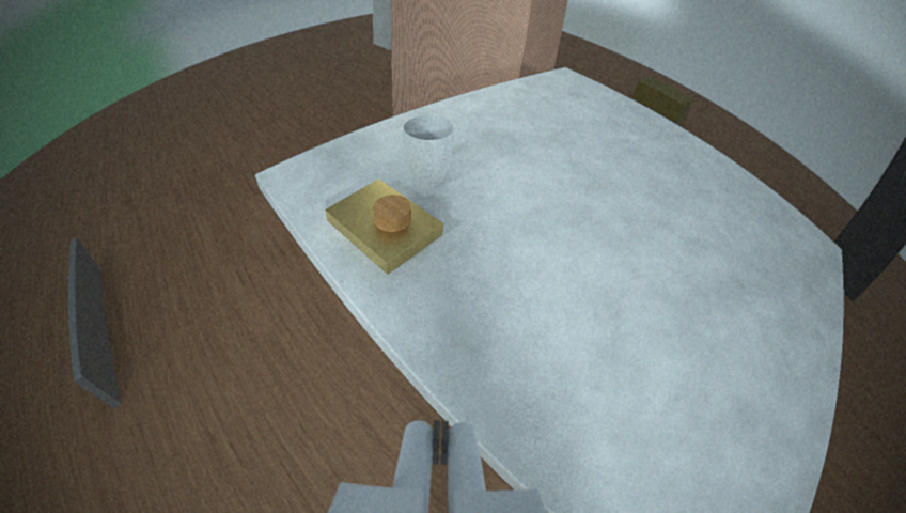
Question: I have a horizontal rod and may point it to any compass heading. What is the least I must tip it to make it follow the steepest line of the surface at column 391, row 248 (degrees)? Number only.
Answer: 0

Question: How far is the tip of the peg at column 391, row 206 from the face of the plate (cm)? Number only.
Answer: 1.8

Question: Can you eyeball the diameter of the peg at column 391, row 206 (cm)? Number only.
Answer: 4.2

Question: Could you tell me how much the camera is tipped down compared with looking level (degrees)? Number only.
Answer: 49

